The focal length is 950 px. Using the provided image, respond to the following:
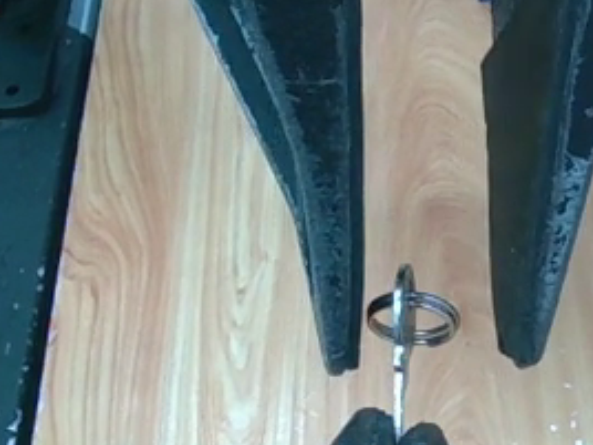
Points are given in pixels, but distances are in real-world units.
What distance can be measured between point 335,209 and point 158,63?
0.36 m

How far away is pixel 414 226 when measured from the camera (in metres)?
0.40

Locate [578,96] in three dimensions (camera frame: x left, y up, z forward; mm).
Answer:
(-39, 18, 130)

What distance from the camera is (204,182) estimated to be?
0.43 m

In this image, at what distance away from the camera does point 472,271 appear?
0.38 m

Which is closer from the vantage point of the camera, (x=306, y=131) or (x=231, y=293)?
(x=306, y=131)

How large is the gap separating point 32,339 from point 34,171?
0.09 metres

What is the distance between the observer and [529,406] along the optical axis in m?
0.35

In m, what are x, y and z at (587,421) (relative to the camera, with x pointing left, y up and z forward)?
(-0.109, -0.074, 0.339)

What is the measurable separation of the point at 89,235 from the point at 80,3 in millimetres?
141

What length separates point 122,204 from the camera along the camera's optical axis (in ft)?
1.44

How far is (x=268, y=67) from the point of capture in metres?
0.13

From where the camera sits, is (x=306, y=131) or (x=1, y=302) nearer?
(x=306, y=131)

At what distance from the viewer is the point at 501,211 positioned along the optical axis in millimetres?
155

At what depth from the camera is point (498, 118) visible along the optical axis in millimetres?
158

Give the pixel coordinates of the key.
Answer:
(403, 377)
